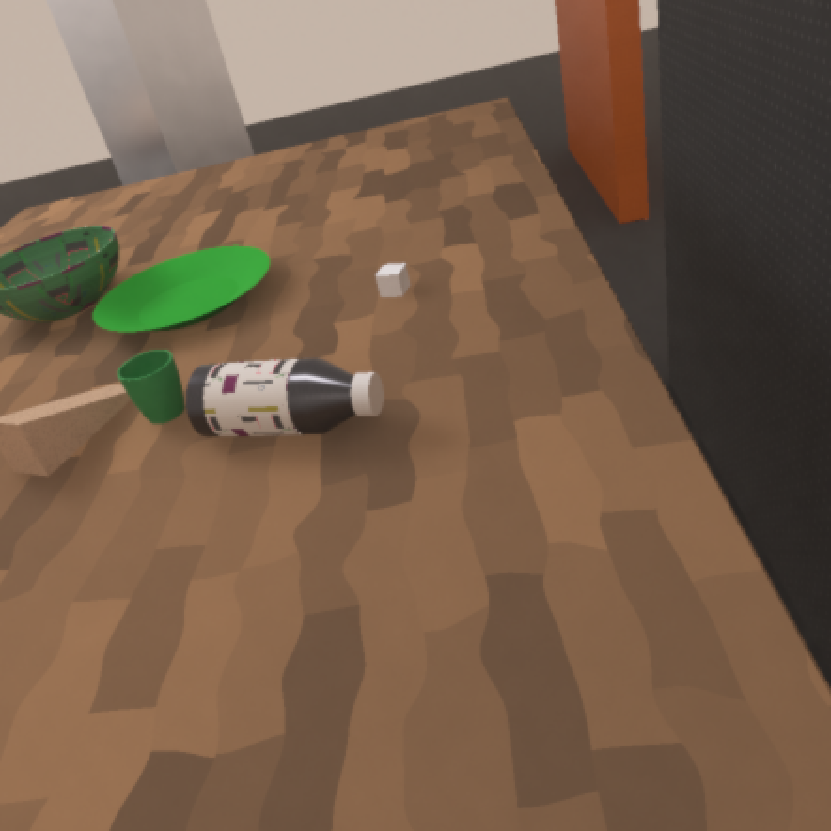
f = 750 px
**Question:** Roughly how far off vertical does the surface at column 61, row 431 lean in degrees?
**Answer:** about 0 degrees

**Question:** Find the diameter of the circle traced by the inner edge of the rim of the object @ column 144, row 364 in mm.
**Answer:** about 42 millimeters

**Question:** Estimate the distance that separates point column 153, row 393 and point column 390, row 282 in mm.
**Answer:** about 244 millimeters

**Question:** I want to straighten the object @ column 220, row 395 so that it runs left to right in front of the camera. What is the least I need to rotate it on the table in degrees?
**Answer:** about 13 degrees

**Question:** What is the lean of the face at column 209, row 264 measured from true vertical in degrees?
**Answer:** about 64 degrees

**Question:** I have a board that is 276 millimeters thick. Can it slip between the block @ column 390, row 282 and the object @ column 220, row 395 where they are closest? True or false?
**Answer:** false

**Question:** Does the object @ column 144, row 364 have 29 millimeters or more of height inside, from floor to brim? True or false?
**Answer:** true

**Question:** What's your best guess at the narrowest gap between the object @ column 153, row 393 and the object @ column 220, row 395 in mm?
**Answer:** about 39 millimeters

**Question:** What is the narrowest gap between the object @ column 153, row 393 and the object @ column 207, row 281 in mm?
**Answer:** about 103 millimeters

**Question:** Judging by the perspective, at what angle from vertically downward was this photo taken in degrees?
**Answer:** about 56 degrees

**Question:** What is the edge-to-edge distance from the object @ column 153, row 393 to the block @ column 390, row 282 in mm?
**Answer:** about 207 millimeters

